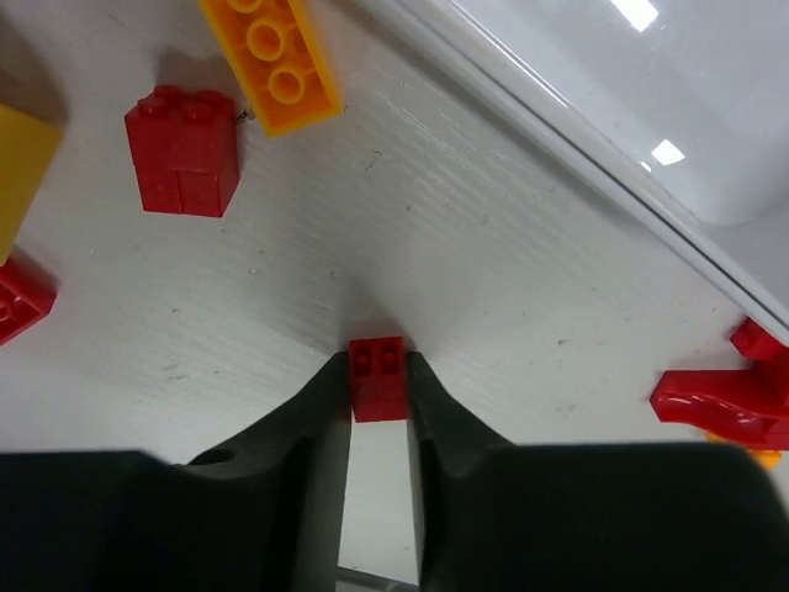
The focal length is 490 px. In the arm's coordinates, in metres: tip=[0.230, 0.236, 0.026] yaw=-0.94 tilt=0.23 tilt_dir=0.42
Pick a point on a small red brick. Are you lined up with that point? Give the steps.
Small red brick: pixel (377, 384)
Spot straight below the gripper: (379, 362)
Offset right in the picture ~ -0.001 m
Offset up in the picture ~ 0.002 m
Picture right, in the arm's axes = (cos(yaw), sin(yaw)) = (cos(-0.94), sin(-0.94)) = (0.590, -0.808)
Picture up, in the arm's axes = (-sin(yaw), cos(yaw)) = (0.808, 0.590)
Move = offset right * picture right + offset up * picture up = -0.001 * (0.590, -0.808) + 0.002 * (0.808, 0.590) = (0.001, 0.002) m
Goal = tip + move = (0.230, 0.236) + (0.001, 0.002) = (0.231, 0.238) m
Length of the move = sqrt(0.001**2 + 0.002**2) = 0.002 m
Lined up (within 0.02 m)? 0.002 < 0.02, so yes
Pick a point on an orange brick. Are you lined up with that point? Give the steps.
Orange brick: pixel (271, 56)
Spot straight below the gripper: (379, 362)
Offset right in the picture ~ -0.017 m
Offset up in the picture ~ 0.089 m
Picture right, in the arm's axes = (cos(yaw), sin(yaw)) = (cos(-0.94), sin(-0.94)) = (0.590, -0.808)
Picture up, in the arm's axes = (-sin(yaw), cos(yaw)) = (0.808, 0.590)
Move = offset right * picture right + offset up * picture up = -0.017 * (0.590, -0.808) + 0.089 * (0.808, 0.590) = (0.062, 0.066) m
Goal = tip + move = (0.230, 0.236) + (0.062, 0.066) = (0.292, 0.302) m
Length of the move = sqrt(0.062**2 + 0.066**2) = 0.091 m
Lined up (within 0.02 m)? 0.091 >= 0.02, so no
